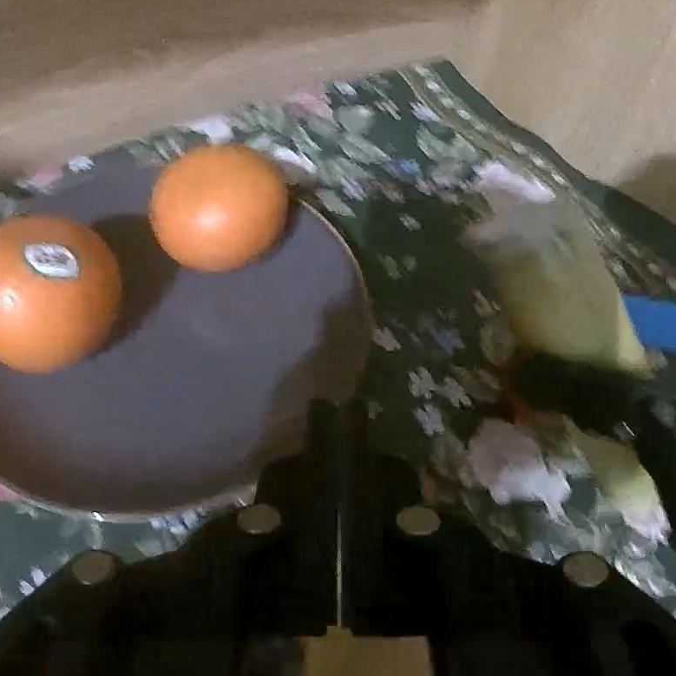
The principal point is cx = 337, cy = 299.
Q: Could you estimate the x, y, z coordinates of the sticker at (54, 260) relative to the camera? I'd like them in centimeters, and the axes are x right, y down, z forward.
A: (-10.3, -0.6, 17.2)
